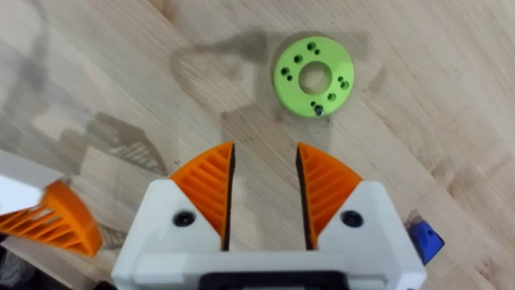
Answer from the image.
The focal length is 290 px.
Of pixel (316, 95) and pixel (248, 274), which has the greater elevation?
pixel (248, 274)

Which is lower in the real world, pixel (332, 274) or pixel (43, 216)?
pixel (43, 216)

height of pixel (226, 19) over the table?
about 0.0 inches

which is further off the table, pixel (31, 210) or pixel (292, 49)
pixel (31, 210)

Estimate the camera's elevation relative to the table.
about 13.5 inches

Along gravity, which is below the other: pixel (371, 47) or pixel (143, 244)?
pixel (371, 47)

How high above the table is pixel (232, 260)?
about 10.9 inches

